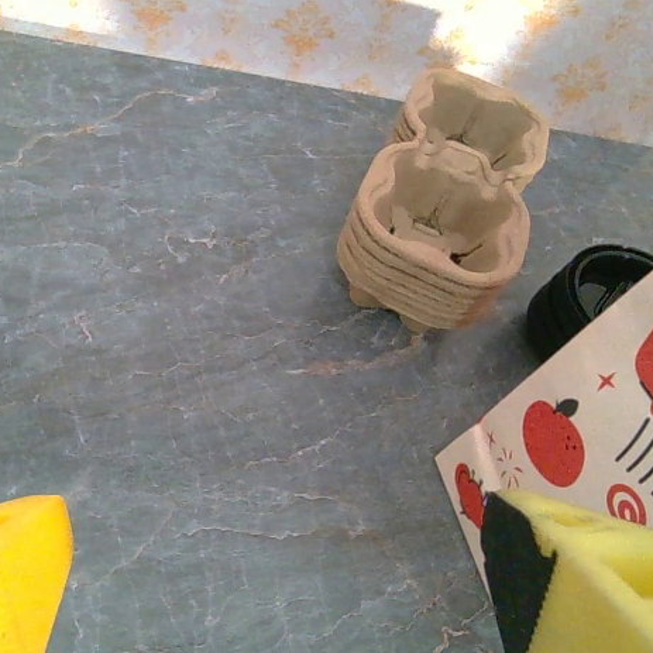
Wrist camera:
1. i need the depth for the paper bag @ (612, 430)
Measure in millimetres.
about 205 millimetres
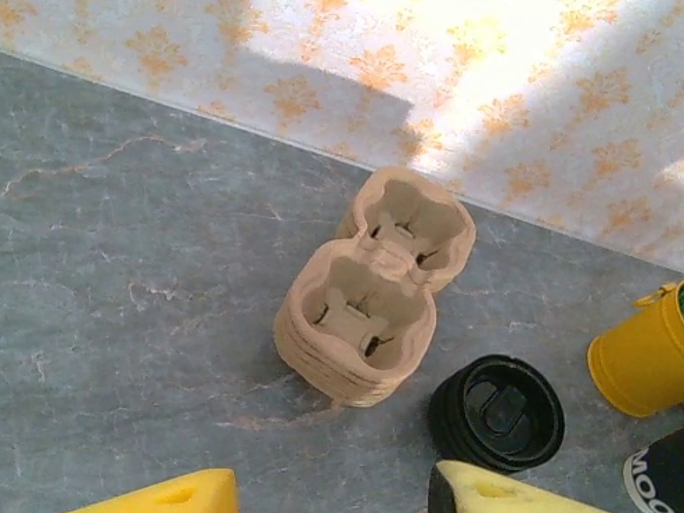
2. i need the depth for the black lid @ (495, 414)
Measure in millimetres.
about 429 millimetres
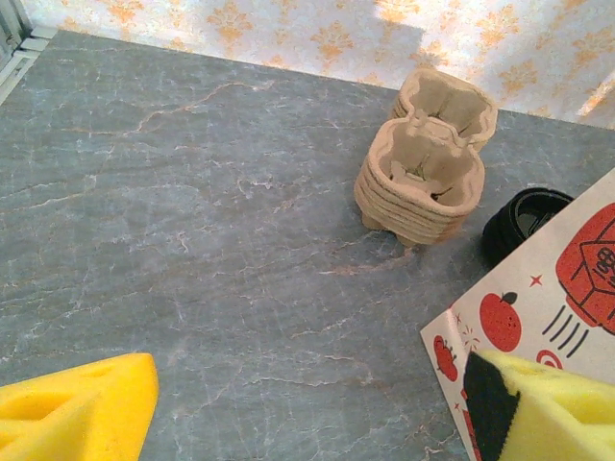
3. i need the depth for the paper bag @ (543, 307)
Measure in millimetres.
about 206 millimetres
